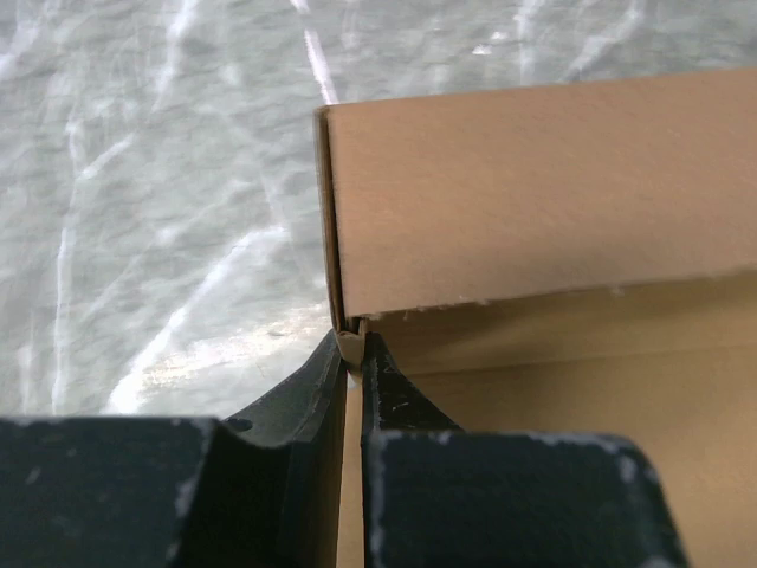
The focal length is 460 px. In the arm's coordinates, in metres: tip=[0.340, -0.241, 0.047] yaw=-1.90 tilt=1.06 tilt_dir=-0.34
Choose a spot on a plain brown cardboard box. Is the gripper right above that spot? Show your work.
Plain brown cardboard box: pixel (545, 245)
Where the gripper would land: (358, 342)
Gap right in the image ~ 0.037 m
Gap up in the image ~ 0.015 m
Image right, in the arm's axes = (cos(yaw), sin(yaw)) = (cos(-1.90), sin(-1.90)) = (-0.323, -0.946)
Image up, in the arm's axes = (-sin(yaw), cos(yaw)) = (0.946, -0.323)
Move = gap right * image right + gap up * image up = 0.037 * (-0.323, -0.946) + 0.015 * (0.946, -0.323) = (0.002, -0.040) m
Target = tip + move = (0.340, -0.241) + (0.002, -0.040) = (0.342, -0.281) m
Distance to move = sqrt(0.002**2 + (-0.040)**2) = 0.040 m
Lined up (within 0.02 m)? 0.040 >= 0.02, so no
